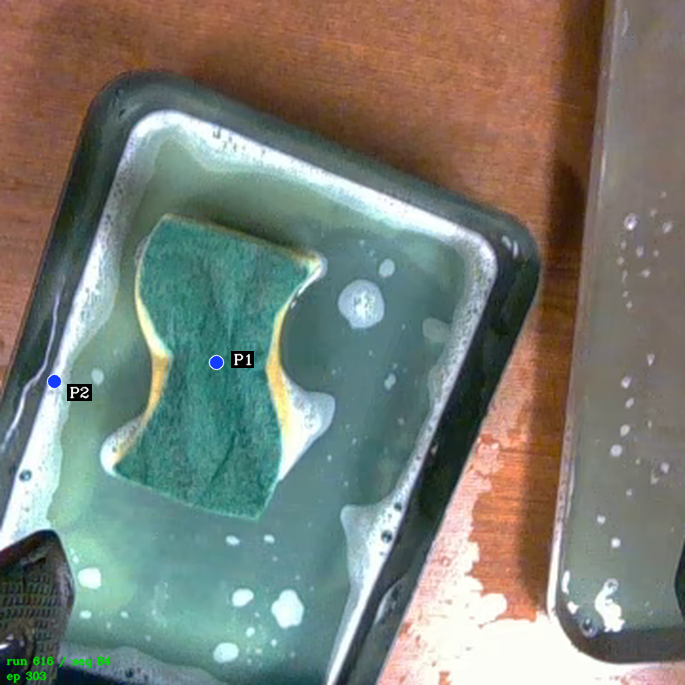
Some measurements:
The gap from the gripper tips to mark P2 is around 22.5 centimetres.
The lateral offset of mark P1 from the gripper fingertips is 6.9 centimetres to the left.
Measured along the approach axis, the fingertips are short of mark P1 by 15.3 centimetres.
